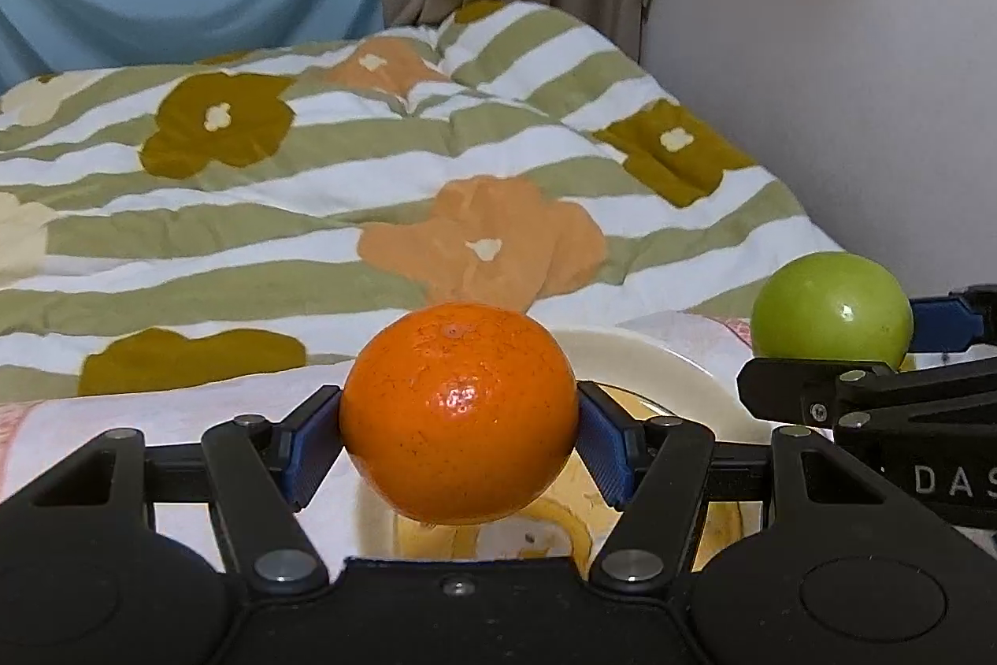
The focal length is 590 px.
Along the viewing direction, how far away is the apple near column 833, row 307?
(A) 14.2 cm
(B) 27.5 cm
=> A
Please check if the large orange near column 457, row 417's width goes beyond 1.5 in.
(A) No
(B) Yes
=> B
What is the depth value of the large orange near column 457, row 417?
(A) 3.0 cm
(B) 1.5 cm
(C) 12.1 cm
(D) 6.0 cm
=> C
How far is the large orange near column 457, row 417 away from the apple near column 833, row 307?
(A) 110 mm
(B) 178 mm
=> A
